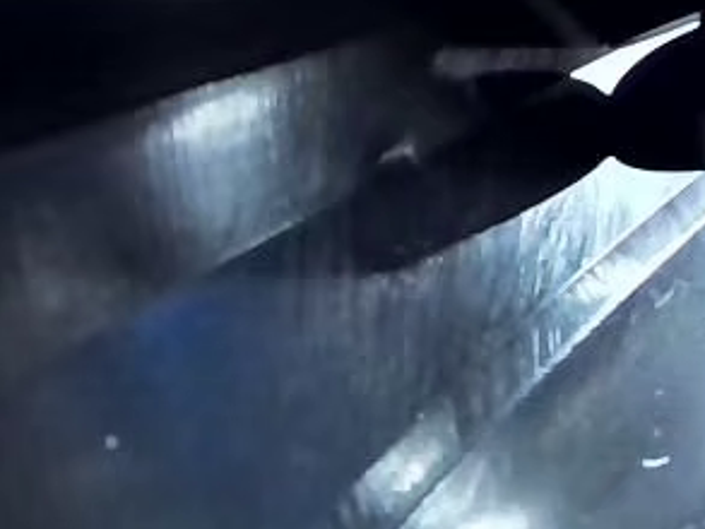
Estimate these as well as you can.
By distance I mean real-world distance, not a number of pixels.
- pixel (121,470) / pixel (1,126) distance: 0.038 m
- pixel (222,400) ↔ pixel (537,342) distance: 0.048 m
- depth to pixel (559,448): 0.107 m
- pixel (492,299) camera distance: 0.106 m
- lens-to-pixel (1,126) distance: 0.077 m
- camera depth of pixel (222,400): 0.085 m
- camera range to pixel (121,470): 0.078 m
